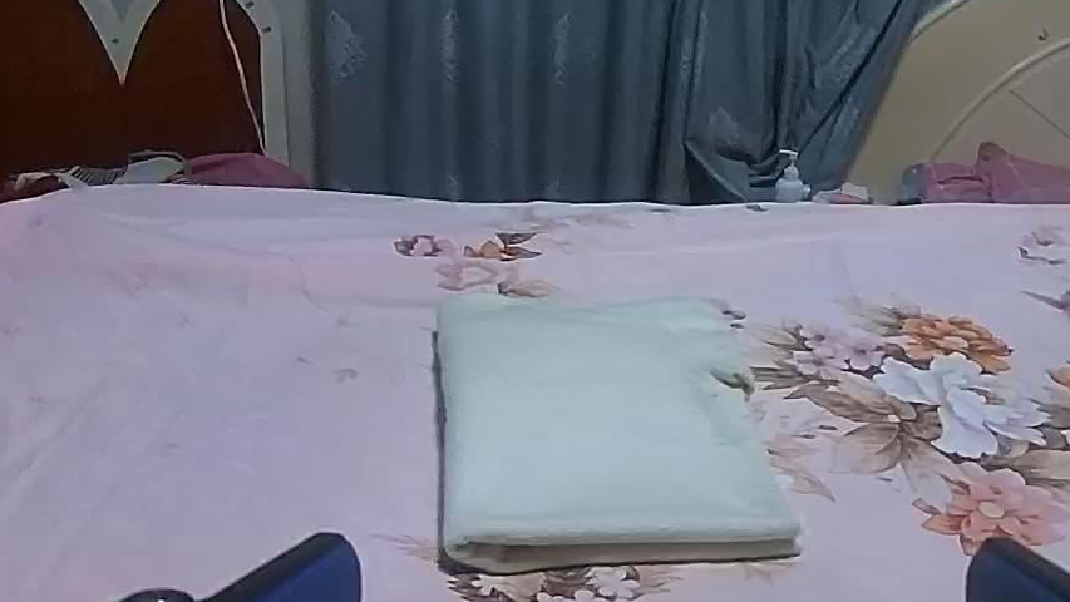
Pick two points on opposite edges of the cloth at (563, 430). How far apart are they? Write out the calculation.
Physical size ≈ 17.9 cm
Edge pixels: (443, 434), (753, 425)
Size in pixels = √((753 − 443)² + (434 − 425)²) = 310 px
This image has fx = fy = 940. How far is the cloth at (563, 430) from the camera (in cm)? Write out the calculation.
Depth = focal length × physical size / size in pixels = 940 × 17.9 / 310 = 54.3 cm
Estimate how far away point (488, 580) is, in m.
0.437
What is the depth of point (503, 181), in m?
1.988
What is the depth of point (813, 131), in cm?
201.5
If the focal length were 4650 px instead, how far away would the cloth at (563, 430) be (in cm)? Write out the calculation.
Depth = focal length × physical size / size in pixels = 4650 × 17.9 / 310 = 268.5 cm
